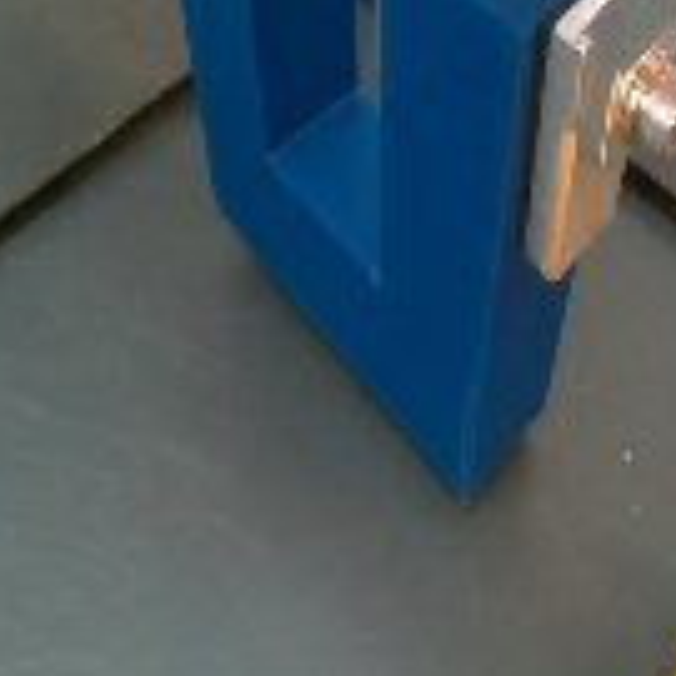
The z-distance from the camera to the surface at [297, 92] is twenty centimetres.
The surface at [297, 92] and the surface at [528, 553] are ten centimetres apart.
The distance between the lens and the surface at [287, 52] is nineteen centimetres.
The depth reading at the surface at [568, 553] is eighteen centimetres.
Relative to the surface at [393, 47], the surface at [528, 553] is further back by four centimetres.
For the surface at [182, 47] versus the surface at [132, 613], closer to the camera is the surface at [132, 613].
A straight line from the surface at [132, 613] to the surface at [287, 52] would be ten centimetres long.
